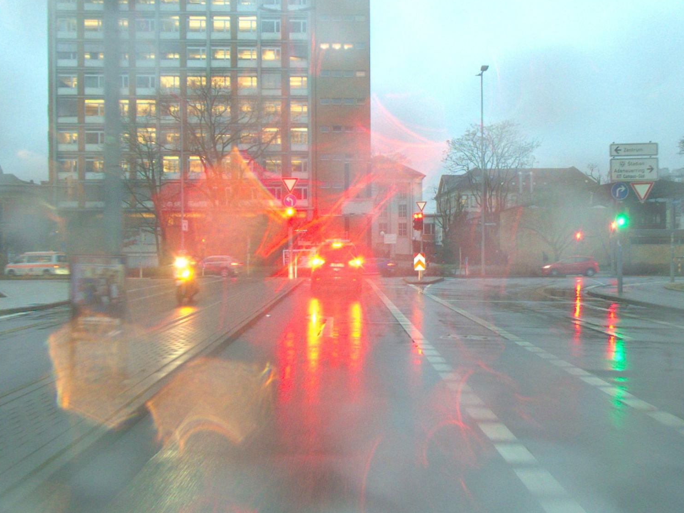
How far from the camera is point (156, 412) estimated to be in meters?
6.78

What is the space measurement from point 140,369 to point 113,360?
36 centimetres

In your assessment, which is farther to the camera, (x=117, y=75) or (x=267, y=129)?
(x=267, y=129)

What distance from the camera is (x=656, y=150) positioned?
26.6 m

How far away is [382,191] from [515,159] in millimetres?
8424

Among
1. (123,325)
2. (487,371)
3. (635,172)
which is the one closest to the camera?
(123,325)

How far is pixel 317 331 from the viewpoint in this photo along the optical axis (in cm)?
3486

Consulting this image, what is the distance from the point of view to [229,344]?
37.8 ft

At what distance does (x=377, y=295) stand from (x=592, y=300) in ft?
34.8

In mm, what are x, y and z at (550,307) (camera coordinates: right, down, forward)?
(7821, 1816, 27669)

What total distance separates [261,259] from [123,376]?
27.0m

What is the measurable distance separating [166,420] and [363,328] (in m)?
28.2

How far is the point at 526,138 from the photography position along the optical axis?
27.6 metres

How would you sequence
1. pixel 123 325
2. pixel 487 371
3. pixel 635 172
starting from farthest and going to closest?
1. pixel 487 371
2. pixel 635 172
3. pixel 123 325

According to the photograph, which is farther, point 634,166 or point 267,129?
point 267,129

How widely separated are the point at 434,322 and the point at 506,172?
9067 millimetres

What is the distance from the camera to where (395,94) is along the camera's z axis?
37152 millimetres

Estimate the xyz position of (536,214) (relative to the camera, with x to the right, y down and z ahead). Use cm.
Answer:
(731, -149, 2773)

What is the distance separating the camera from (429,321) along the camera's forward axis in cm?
3447

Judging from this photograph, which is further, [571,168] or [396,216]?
[396,216]

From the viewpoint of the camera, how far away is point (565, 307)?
27.5 m

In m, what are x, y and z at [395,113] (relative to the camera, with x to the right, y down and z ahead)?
(2.70, -6.88, 37.40)

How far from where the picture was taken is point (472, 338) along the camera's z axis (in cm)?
3416
